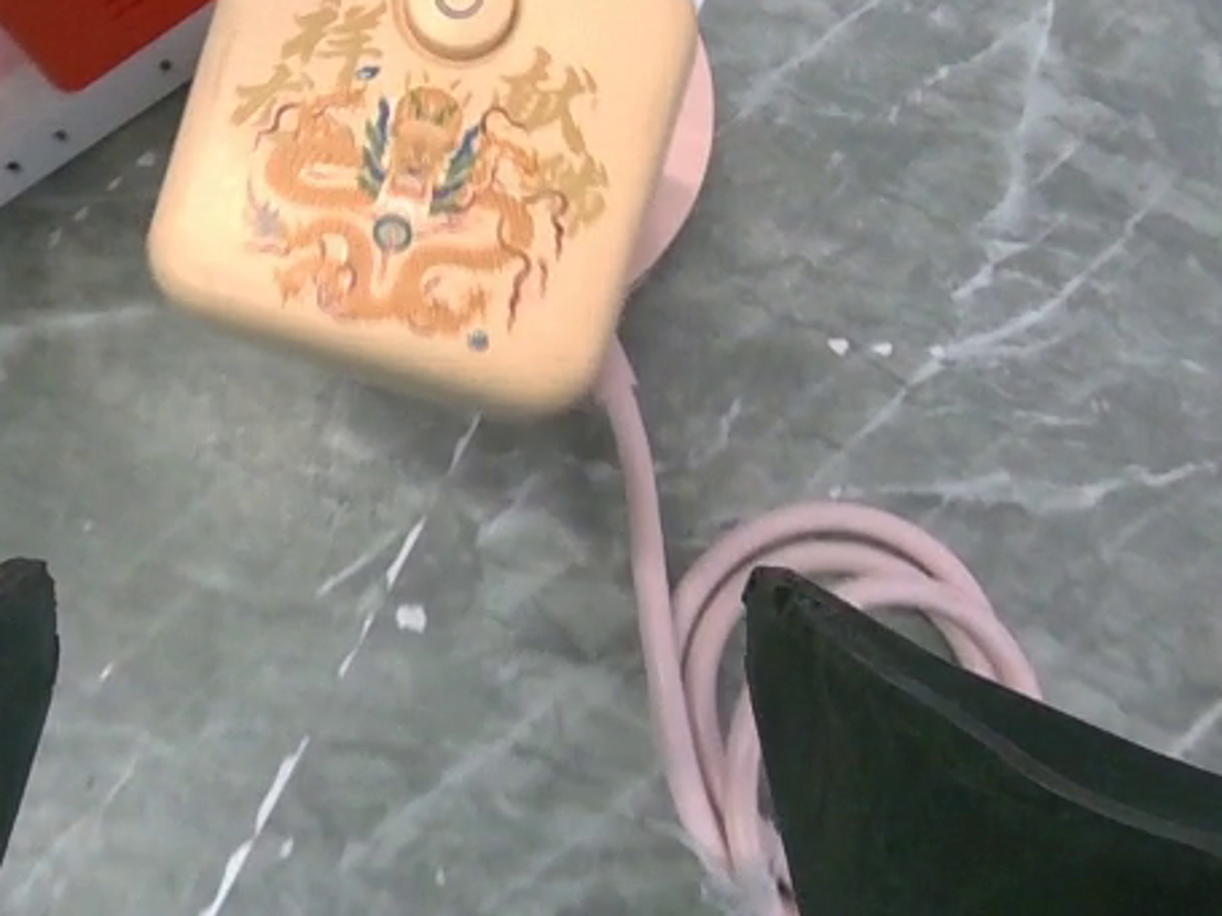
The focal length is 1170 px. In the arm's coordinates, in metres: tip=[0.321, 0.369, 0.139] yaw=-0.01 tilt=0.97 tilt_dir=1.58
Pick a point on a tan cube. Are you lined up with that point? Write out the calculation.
Tan cube: pixel (431, 141)
Spot straight below the gripper: (432, 576)
Gap right in the picture ≈ 0.004 m
Gap up in the picture ≈ 0.052 m
Picture right, in the arm's axes = (cos(yaw), sin(yaw)) = (cos(-0.01), sin(-0.01)) = (1.000, -0.010)
Picture up, in the arm's axes = (-sin(yaw), cos(yaw)) = (0.010, 1.000)
Move = gap right × picture right + gap up × picture up = 0.004 × (1.000, -0.010) + 0.052 × (0.010, 1.000) = (0.005, 0.052) m
Target = tip + move = (0.321, 0.369) + (0.005, 0.052) = (0.326, 0.421) m
Length of the move = √(0.005² + 0.052²) = 0.052 m
Lined up (within 0.02 m)? 0.052 ≥ 0.02, so no
